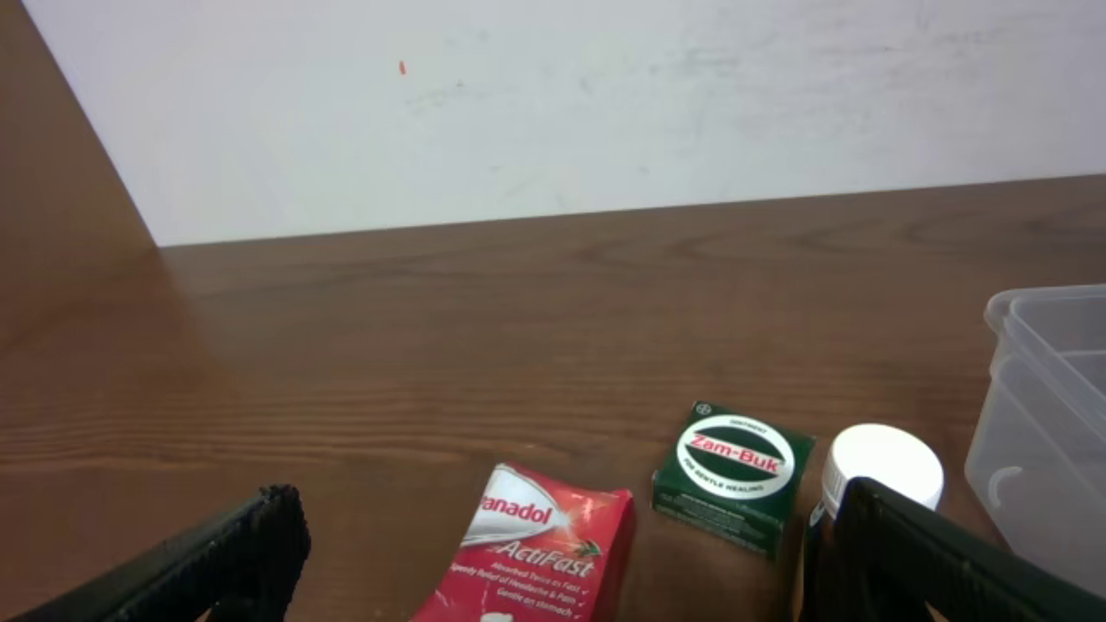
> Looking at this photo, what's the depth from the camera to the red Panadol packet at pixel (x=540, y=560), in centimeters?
22.9 cm
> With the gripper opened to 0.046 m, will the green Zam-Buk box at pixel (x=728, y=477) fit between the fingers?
no
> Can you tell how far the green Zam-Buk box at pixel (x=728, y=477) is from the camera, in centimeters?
26.7 cm
